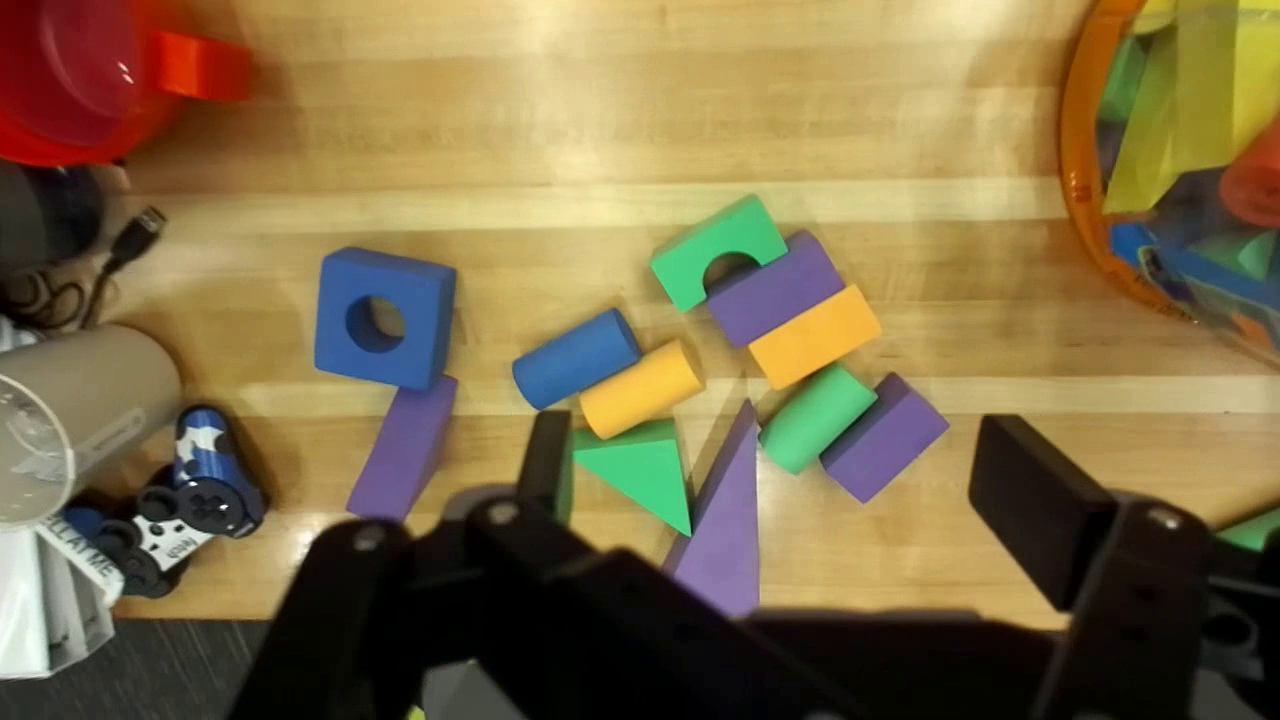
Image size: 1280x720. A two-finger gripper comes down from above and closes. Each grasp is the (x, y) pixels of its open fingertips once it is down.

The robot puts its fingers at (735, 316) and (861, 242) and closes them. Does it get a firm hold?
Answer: No

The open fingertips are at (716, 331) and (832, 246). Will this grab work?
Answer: Yes

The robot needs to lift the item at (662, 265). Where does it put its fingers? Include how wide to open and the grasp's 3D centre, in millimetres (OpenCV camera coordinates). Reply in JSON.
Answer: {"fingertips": [[706, 318], [833, 250]], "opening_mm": 90, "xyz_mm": [81, -48, 466]}

